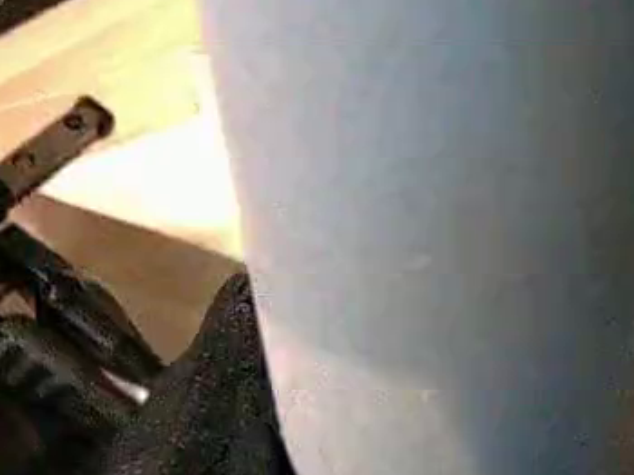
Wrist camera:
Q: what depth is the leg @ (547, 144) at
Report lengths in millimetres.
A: 41
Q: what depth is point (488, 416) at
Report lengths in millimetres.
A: 57
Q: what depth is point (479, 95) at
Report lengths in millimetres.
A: 41
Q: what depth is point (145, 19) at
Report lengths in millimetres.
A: 425
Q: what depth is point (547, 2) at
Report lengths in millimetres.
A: 36
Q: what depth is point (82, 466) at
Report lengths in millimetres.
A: 213
